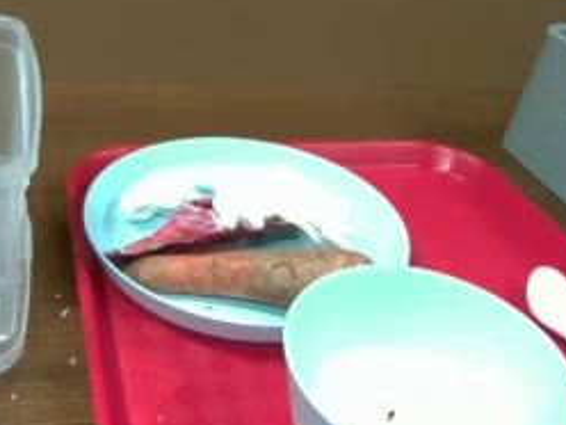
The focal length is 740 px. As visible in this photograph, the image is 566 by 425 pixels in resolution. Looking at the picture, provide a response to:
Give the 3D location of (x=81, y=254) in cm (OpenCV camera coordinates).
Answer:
(-10.7, 2.2, 38.6)

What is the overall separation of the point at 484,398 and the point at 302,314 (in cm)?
8.8

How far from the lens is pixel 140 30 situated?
58.9cm

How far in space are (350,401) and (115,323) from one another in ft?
0.389

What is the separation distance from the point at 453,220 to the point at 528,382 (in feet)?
0.611

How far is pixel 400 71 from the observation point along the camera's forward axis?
0.676 meters

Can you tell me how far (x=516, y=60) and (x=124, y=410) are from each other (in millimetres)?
533

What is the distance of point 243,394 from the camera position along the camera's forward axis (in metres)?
0.338

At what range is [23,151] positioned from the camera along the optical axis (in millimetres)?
287

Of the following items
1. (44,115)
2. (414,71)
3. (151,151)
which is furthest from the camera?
(414,71)

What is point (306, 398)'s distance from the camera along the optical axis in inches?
10.94

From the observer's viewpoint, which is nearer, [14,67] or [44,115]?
[14,67]

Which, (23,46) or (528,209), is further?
(528,209)

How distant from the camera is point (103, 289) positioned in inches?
14.95

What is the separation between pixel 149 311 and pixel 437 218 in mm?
214

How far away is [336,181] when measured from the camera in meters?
0.483

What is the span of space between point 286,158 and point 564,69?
0.717 ft

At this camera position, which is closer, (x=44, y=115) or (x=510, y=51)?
(x=44, y=115)

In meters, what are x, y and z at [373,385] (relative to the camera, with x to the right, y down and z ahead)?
(0.039, 0.076, 0.339)

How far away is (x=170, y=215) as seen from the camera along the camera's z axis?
440 mm

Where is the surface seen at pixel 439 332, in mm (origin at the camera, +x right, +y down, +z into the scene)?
(71, 54, 350)

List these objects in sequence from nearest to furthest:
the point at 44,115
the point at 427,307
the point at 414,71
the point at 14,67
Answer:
the point at 427,307, the point at 14,67, the point at 44,115, the point at 414,71

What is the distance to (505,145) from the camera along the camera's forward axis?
0.613m
